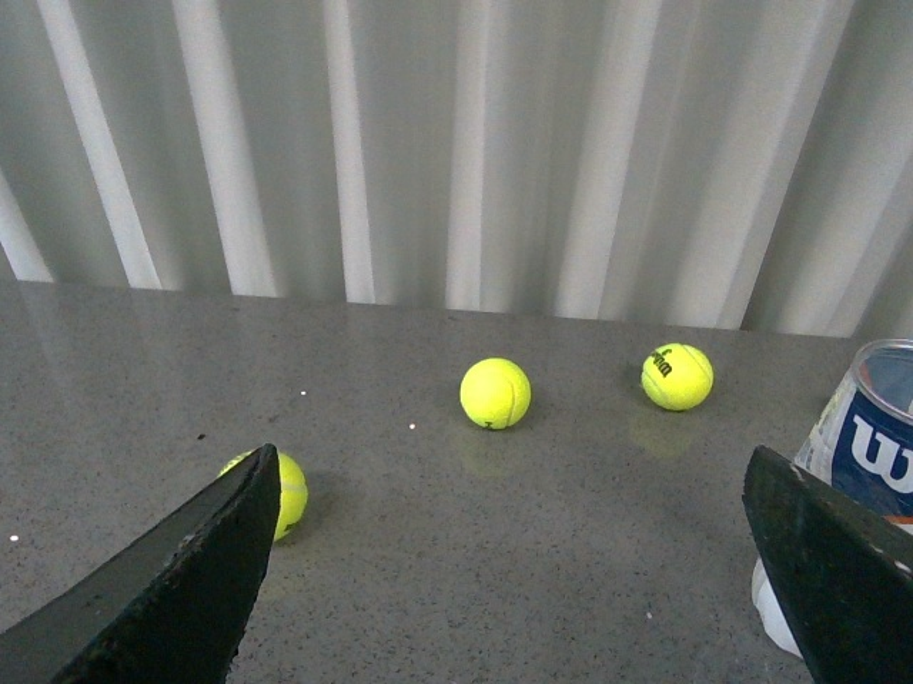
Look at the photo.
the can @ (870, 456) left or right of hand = right
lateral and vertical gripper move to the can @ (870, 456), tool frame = right by 20 cm, down by 12 cm
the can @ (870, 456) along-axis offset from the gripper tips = 14 cm
